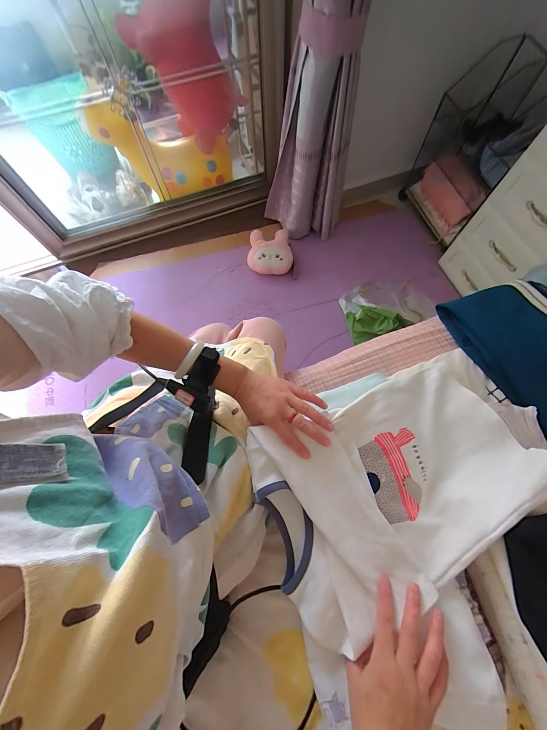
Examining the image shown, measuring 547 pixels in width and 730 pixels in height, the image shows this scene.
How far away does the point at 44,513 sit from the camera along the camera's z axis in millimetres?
164

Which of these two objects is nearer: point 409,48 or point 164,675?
point 164,675

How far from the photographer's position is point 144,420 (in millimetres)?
390

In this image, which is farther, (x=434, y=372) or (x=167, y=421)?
(x=434, y=372)

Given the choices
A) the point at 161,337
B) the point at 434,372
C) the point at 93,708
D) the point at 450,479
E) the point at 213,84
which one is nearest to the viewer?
the point at 93,708

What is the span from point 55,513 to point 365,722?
37.8 centimetres

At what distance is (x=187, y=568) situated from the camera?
0.249 m

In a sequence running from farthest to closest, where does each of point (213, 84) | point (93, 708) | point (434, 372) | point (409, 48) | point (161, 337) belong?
point (213, 84), point (409, 48), point (434, 372), point (161, 337), point (93, 708)

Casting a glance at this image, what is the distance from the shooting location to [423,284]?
3.933ft

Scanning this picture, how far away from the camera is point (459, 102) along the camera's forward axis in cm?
107.9

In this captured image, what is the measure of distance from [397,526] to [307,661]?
0.674ft

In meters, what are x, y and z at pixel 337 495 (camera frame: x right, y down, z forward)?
(0.090, 0.184, 0.381)

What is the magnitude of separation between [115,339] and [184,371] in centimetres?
10.3

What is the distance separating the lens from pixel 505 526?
0.327 meters

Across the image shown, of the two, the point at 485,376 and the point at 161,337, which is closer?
the point at 161,337

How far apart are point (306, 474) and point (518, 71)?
5.123 ft

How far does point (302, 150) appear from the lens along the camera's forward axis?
971mm

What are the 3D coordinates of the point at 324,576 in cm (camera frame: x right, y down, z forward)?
(6.9, 28.2, 36.2)

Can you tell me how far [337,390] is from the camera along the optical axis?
0.510 m

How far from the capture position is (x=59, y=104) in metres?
1.026

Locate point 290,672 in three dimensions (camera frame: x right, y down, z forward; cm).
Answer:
(2.2, 40.5, 35.7)

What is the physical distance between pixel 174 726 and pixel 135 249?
138.7 cm

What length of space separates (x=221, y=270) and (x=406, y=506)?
108.2 centimetres
